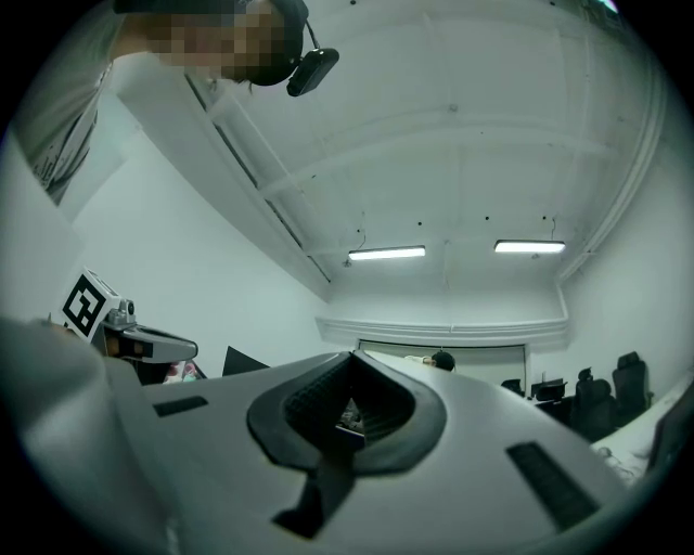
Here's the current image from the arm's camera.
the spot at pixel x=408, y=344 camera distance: 320 centimetres.
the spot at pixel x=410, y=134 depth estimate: 141 centimetres.
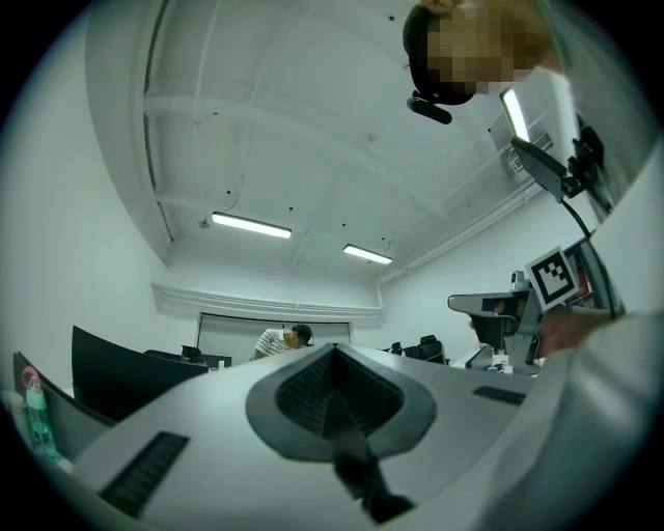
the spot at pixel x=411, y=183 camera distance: 220 centimetres.
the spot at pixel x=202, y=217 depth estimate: 240 centimetres.
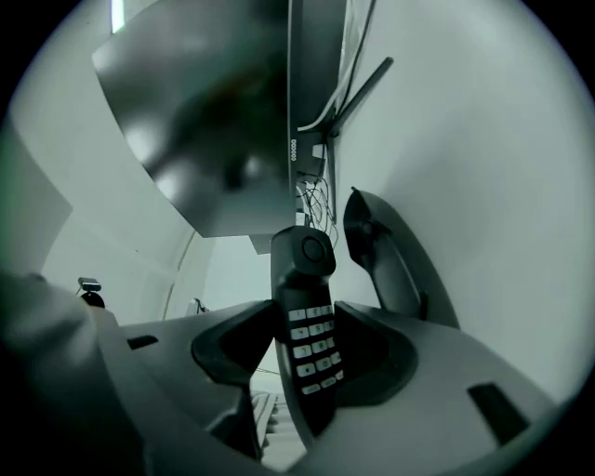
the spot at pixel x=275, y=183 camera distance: 33 centimetres.
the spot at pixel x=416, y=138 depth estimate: 9 centimetres.
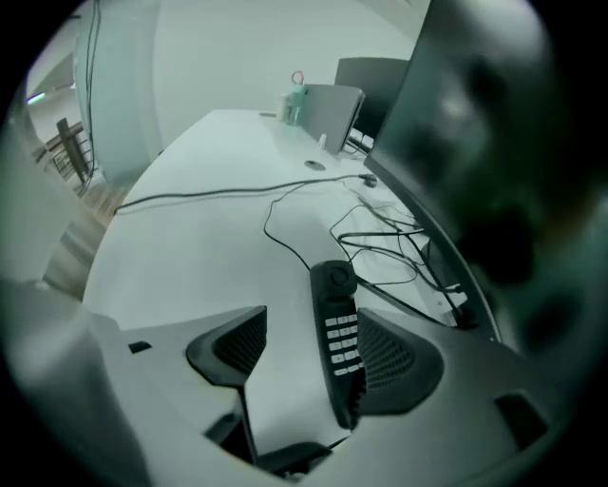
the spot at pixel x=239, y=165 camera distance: 33 centimetres.
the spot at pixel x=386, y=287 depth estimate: 21 centimetres.
